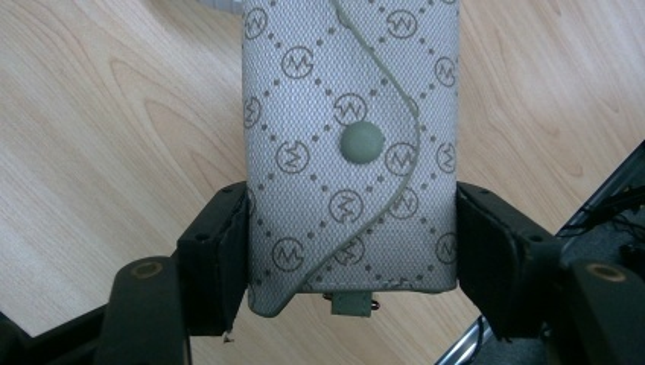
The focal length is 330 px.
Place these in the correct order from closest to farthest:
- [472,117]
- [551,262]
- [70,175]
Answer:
1. [551,262]
2. [70,175]
3. [472,117]

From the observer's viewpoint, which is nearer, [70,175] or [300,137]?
[300,137]

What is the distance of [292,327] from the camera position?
21.5cm

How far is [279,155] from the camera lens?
73 mm

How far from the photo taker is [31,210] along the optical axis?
0.588 feet

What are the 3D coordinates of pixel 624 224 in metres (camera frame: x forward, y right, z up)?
(1.190, 1.101, -0.149)

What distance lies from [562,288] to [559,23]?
0.28 m

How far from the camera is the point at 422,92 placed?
0.07m

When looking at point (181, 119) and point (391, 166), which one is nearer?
point (391, 166)

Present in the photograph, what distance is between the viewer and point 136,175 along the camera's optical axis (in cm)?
19.1

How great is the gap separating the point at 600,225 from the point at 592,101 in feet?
3.96

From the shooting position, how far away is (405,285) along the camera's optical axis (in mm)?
77

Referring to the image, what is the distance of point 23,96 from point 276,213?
0.19 m

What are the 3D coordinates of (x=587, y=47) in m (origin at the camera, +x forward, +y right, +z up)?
(0.263, 0.214, 0.109)

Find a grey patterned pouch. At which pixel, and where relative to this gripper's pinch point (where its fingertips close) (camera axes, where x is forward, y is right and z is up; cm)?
[350,143], offset (-4.1, -0.3, 1.7)

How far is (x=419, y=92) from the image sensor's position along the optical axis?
75mm

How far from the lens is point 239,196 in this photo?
82mm

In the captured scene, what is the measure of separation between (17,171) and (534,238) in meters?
0.23
